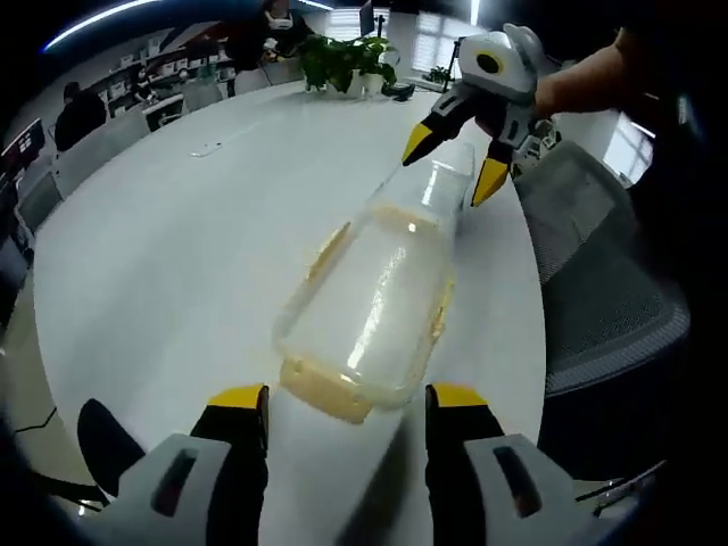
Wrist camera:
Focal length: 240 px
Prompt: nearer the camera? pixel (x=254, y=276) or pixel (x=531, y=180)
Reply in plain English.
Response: Between pixel (x=254, y=276) and pixel (x=531, y=180), the one closer to the camera is pixel (x=254, y=276).

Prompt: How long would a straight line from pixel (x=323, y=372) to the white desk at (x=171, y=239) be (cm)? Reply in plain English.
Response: The distance of pixel (x=323, y=372) from the white desk at (x=171, y=239) is about 23.2 cm.

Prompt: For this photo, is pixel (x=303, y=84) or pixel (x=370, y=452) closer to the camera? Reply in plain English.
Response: Between pixel (x=303, y=84) and pixel (x=370, y=452), the lens is nearest to pixel (x=370, y=452).

